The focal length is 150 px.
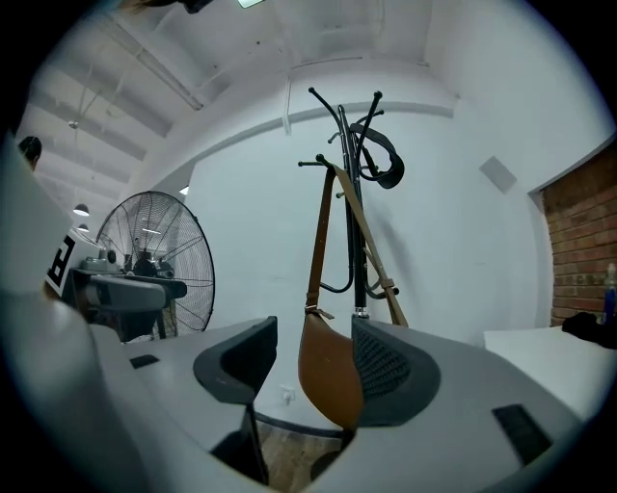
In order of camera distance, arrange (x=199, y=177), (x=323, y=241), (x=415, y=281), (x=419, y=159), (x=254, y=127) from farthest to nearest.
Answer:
(x=199, y=177)
(x=254, y=127)
(x=419, y=159)
(x=415, y=281)
(x=323, y=241)

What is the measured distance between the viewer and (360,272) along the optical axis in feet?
1.189

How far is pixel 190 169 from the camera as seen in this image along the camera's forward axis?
122.3 centimetres

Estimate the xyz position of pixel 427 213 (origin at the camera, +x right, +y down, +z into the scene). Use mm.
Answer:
(572, -161, 588)

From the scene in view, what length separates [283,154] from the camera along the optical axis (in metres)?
0.846

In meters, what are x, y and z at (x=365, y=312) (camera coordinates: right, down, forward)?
(0.146, 0.173, 0.348)

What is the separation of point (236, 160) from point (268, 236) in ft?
2.369

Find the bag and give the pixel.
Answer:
(326, 375)

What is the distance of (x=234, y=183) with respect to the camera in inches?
36.07

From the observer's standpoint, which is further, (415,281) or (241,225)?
(241,225)

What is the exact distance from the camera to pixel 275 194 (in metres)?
0.808

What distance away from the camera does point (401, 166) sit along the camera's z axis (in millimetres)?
343

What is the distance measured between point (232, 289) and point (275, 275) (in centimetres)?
30.2

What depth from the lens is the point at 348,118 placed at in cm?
77.8

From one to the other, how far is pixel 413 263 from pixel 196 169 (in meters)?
1.859

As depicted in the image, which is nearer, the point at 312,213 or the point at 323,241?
the point at 323,241

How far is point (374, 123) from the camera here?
729mm

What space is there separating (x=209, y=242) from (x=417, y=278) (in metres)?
1.238
